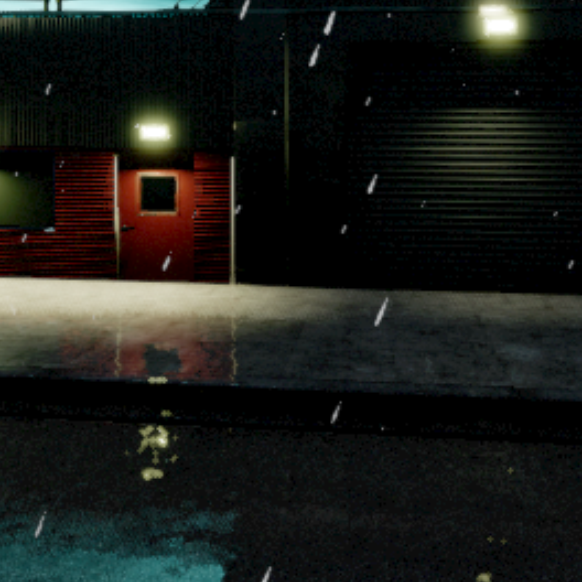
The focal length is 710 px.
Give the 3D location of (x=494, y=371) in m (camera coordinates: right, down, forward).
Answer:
(2.32, 0.85, 8.16)

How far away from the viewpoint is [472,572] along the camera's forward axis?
4.99 meters

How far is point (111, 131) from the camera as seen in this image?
12897 mm

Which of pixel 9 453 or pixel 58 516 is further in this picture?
pixel 9 453

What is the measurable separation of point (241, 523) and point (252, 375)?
101 inches

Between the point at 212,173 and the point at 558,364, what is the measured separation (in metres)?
7.03

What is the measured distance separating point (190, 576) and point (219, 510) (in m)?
0.84

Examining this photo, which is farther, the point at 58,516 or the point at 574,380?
the point at 574,380

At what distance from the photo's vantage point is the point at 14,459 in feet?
21.9

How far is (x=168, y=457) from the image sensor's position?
6.70 meters

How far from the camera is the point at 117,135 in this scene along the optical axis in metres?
12.9

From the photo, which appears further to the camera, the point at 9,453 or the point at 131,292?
the point at 131,292

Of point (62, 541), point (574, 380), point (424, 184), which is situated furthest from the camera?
point (424, 184)

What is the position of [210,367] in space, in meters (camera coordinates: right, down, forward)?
(-0.90, 0.80, 8.34)

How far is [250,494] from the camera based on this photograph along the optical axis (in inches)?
237

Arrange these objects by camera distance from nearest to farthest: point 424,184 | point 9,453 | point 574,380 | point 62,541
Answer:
point 62,541, point 9,453, point 574,380, point 424,184

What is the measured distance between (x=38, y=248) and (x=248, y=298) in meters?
4.51

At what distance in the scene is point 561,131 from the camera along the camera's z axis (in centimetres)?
1212

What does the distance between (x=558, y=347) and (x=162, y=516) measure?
5.61 metres

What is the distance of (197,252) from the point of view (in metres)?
13.1

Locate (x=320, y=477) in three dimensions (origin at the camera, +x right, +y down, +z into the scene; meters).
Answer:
(0.26, 1.51, 6.30)

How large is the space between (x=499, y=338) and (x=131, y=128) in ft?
24.8

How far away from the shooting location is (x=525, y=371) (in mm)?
8154
